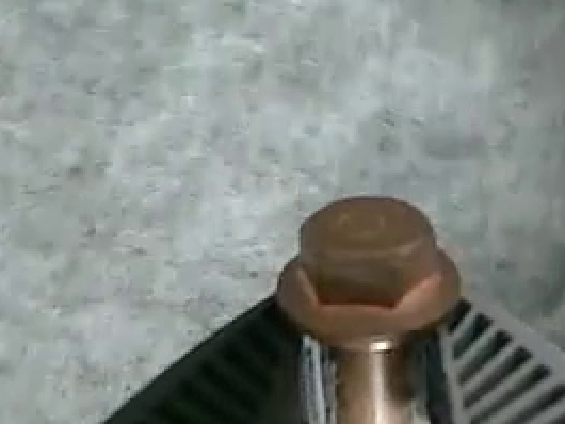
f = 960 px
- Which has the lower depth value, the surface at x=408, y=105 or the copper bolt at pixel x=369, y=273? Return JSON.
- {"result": "copper bolt at pixel x=369, y=273"}
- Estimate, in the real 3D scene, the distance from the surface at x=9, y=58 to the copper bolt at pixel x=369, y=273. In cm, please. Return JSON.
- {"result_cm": 13.8}
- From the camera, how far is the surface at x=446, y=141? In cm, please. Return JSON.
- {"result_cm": 22.3}
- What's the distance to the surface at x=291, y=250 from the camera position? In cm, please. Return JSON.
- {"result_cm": 23.5}
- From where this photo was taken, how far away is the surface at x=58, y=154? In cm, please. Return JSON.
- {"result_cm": 23.1}
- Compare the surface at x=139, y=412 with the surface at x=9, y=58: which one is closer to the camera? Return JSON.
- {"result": "surface at x=139, y=412"}
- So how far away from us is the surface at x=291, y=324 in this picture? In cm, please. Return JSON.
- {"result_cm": 11.7}
